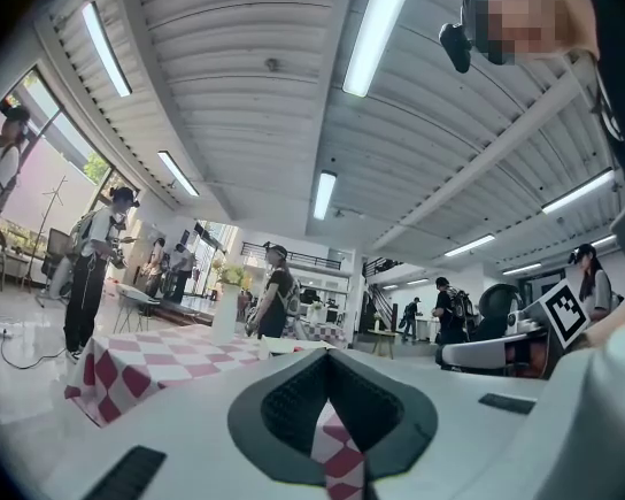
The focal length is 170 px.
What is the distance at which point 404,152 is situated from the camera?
71.75 inches

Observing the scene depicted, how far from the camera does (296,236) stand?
458.3 centimetres

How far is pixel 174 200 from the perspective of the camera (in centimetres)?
407.4

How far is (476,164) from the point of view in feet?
4.774

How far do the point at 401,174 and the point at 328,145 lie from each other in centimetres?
110.2

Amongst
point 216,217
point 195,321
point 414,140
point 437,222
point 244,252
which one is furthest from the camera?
point 244,252

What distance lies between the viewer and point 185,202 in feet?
13.718

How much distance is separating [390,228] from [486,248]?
2.677 metres

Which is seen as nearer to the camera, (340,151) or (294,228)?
(340,151)

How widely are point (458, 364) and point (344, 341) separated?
2.280 metres

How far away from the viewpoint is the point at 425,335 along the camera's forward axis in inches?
167.75

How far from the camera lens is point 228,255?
488.9 cm

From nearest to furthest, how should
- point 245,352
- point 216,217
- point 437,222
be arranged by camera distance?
point 245,352 → point 437,222 → point 216,217

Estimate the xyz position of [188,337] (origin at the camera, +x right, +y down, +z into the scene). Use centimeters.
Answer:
(-47.9, 32.5, 55.4)

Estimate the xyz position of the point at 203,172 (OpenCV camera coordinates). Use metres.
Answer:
(-1.990, -1.396, 2.803)

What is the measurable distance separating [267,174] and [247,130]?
85.8 cm

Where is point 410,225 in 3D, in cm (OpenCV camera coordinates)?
(191.9, -49.1, 307.2)

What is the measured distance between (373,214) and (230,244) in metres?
4.074

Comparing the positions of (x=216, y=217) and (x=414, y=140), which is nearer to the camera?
(x=414, y=140)

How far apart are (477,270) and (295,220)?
209.20 inches

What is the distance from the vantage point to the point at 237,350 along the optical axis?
57.7cm

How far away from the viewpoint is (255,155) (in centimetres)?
244.4

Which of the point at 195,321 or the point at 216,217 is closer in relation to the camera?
the point at 195,321
